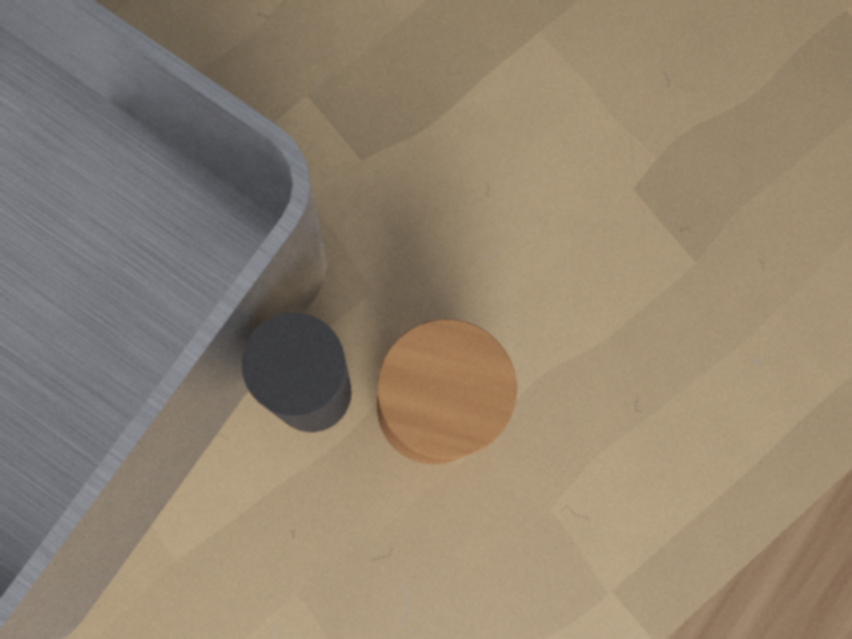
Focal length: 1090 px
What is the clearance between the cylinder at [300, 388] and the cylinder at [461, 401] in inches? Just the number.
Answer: 0.3
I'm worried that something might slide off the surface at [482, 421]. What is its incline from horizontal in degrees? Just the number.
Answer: 0
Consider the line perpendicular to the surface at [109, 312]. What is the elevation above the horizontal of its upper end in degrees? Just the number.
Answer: 90
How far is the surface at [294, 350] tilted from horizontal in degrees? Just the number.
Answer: 0
